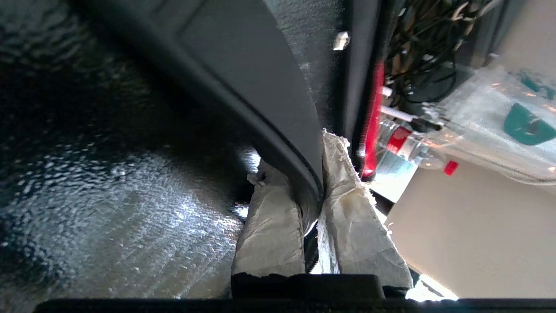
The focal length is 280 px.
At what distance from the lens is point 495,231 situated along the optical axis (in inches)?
22.35

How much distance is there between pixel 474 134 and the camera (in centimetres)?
46.0

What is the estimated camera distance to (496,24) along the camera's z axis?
63.8 centimetres

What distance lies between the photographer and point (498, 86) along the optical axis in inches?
17.61

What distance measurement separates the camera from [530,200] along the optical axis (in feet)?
1.752

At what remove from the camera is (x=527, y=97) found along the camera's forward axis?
43.5 cm

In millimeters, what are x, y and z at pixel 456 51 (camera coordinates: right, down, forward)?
(413, -247, 649)

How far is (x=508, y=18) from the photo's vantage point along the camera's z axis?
625mm

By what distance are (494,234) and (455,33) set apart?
430 mm

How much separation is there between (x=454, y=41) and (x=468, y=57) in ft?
0.198

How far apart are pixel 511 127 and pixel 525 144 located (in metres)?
0.035

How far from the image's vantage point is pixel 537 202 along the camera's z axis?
0.528 meters

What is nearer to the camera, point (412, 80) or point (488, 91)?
point (488, 91)

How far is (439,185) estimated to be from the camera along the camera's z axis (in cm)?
64.4

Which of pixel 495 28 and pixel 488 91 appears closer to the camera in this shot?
pixel 488 91

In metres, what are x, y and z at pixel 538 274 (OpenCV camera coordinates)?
(0.488, 0.219, 0.526)

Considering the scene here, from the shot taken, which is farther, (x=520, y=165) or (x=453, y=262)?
(x=453, y=262)

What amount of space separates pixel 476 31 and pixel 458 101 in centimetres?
30.5

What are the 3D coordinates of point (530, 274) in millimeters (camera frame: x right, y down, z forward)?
(480, 222, 533)

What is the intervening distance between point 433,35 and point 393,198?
15.60 inches

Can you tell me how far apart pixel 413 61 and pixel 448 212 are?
347 mm
